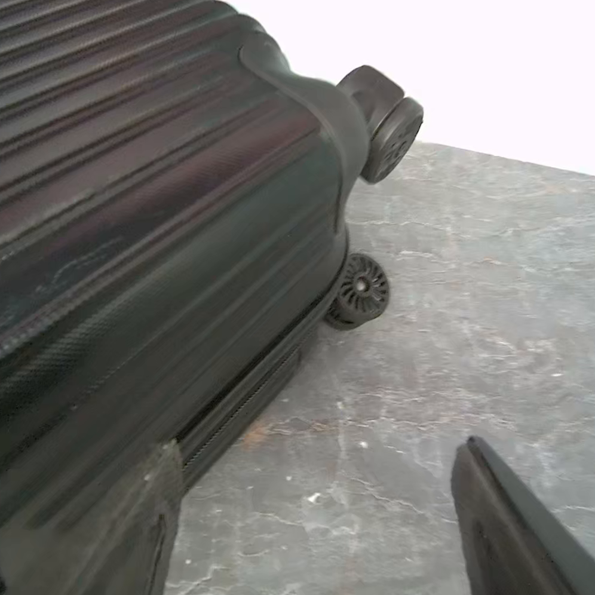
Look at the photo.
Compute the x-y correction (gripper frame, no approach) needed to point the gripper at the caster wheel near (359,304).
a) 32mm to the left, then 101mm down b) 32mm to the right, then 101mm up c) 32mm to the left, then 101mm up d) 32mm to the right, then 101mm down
d) 32mm to the right, then 101mm down
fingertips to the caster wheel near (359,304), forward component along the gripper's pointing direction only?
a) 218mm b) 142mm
a) 218mm
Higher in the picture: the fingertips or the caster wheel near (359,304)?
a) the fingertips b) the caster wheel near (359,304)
b) the caster wheel near (359,304)
